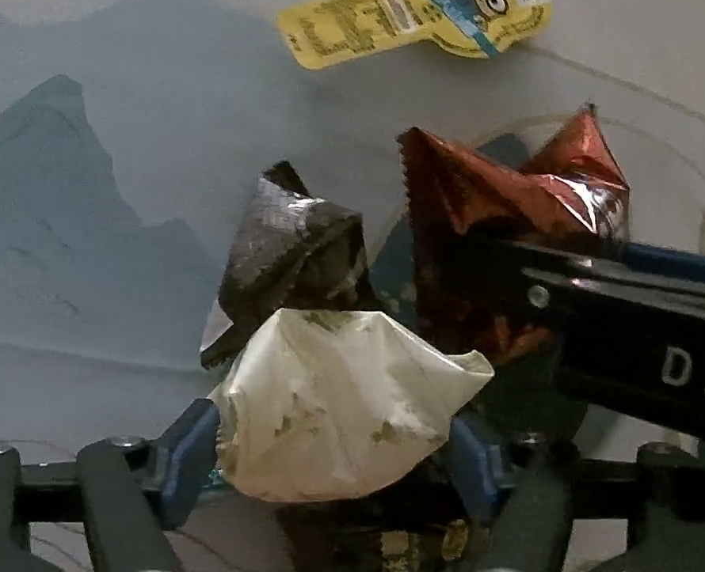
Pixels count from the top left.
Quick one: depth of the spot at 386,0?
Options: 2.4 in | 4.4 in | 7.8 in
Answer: 7.8 in
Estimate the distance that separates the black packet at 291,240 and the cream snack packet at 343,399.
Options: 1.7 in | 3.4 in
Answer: 1.7 in
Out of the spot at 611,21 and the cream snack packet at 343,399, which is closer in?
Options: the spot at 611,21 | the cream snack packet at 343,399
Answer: the cream snack packet at 343,399
